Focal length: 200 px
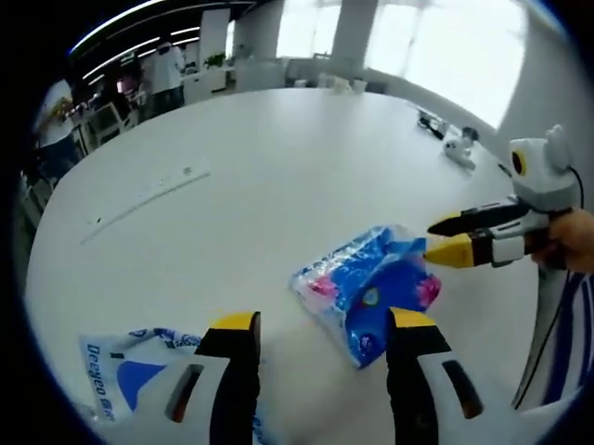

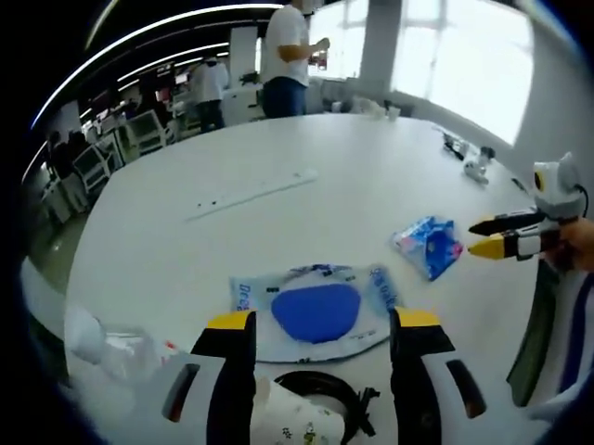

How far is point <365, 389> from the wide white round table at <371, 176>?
around 45.9 centimetres
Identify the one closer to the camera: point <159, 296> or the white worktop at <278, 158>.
point <159, 296>
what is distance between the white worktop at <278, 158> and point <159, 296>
around 45.2 centimetres
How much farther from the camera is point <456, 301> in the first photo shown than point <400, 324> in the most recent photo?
10.7 centimetres
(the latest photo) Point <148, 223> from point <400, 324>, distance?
around 47.6 centimetres
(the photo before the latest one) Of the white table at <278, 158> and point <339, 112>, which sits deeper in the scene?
point <339, 112>
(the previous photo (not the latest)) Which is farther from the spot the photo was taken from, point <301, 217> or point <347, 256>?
point <301, 217>
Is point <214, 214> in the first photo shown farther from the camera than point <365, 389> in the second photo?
yes
